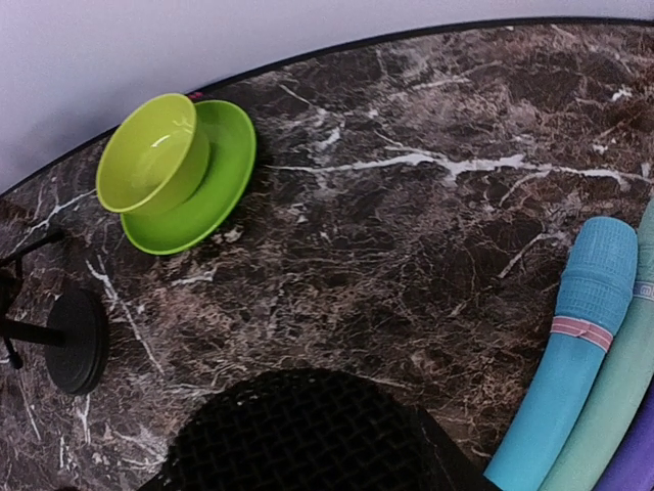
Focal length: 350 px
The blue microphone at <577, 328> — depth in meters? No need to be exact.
Roughly 0.14 meters

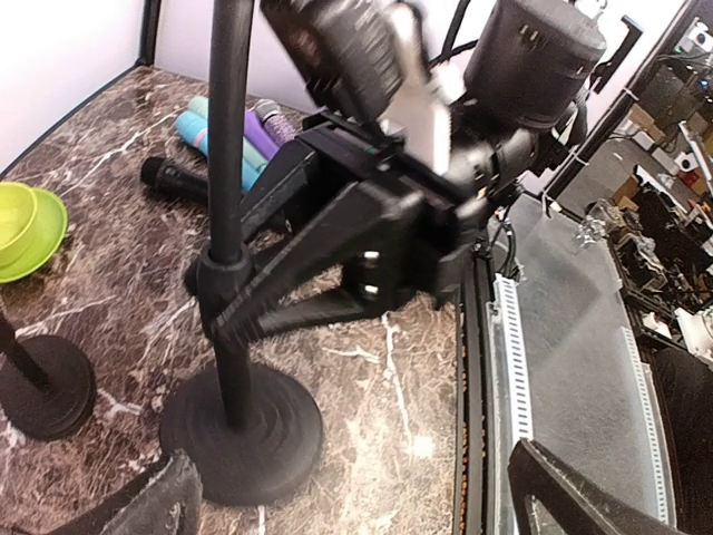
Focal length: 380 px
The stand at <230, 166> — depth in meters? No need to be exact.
Roughly 0.11 meters

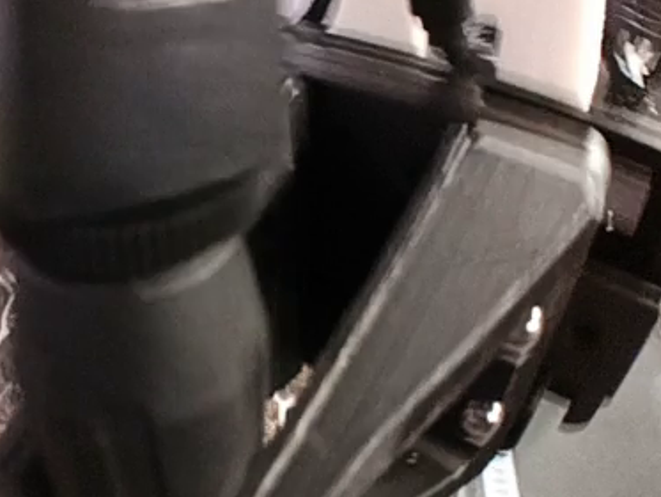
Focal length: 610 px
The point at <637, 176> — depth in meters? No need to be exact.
Roughly 0.09 meters

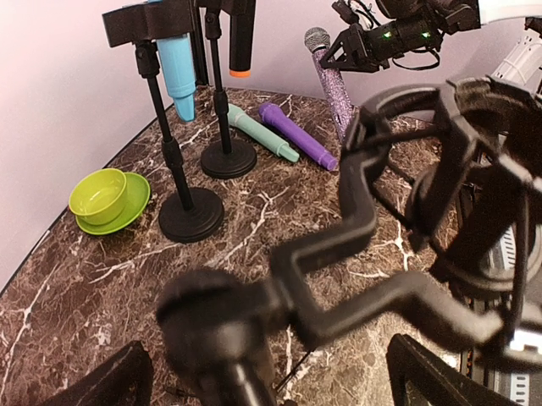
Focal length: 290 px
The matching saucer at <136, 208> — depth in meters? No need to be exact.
Roughly 0.47 meters

